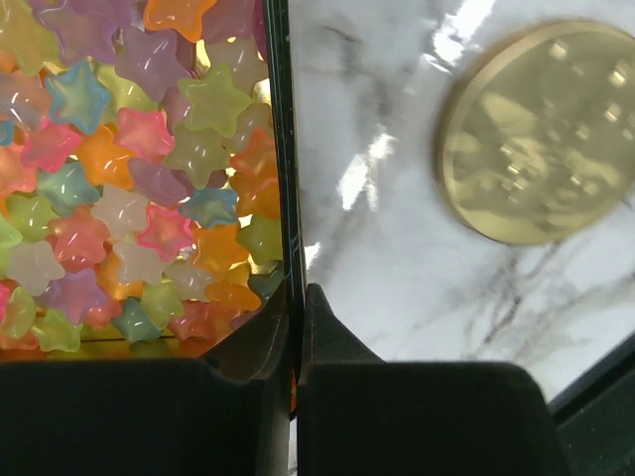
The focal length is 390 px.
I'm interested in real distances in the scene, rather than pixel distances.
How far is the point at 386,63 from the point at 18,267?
16.2 centimetres

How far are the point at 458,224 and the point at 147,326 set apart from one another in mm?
140

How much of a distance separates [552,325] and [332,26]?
0.586 ft

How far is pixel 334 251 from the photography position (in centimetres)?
17.3

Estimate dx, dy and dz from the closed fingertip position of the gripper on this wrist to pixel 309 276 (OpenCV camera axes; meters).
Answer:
(0.001, -0.003, 0.029)

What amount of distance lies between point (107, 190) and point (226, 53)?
6.6 cm

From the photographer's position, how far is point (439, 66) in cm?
14.1

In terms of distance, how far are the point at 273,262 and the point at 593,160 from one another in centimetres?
12.9

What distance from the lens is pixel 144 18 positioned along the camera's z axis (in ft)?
0.395

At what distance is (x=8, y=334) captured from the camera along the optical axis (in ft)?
0.534

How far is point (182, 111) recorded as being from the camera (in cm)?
13.0

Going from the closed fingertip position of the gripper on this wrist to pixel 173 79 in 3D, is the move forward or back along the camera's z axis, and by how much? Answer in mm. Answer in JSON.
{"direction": "back", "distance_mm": 23}

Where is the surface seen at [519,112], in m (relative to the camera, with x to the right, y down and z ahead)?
(0.072, -0.047, 0.138)

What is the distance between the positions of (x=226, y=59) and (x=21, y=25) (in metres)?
0.065

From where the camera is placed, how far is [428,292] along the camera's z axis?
18.6 centimetres

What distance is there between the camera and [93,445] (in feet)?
0.097

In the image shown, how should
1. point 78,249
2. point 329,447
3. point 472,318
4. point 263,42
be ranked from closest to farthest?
point 329,447 < point 263,42 < point 78,249 < point 472,318

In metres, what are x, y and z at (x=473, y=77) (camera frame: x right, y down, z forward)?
(0.053, -0.057, 0.133)

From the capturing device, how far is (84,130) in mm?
133

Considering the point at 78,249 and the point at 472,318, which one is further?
the point at 472,318

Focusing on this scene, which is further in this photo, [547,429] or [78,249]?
[78,249]

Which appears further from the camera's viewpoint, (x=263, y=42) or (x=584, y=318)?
(x=584, y=318)

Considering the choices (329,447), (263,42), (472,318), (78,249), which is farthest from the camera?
(472,318)

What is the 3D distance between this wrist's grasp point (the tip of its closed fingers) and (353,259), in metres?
0.036

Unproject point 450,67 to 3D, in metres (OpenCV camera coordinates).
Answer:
(0.048, -0.064, 0.141)

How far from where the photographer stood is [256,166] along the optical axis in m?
0.136

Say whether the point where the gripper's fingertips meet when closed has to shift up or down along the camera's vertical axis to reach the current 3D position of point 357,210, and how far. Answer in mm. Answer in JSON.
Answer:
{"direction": "up", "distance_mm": 32}
